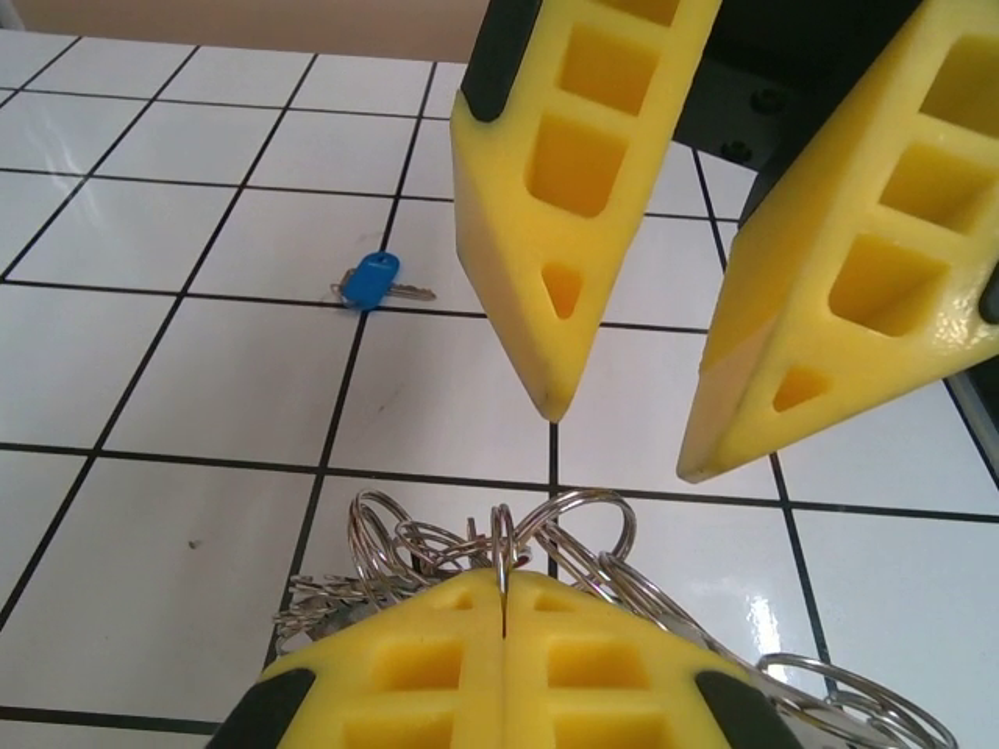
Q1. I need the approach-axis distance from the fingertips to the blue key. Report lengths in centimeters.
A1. 25.3 centimetres

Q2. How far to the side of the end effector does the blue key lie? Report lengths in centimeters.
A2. left 7.2 centimetres

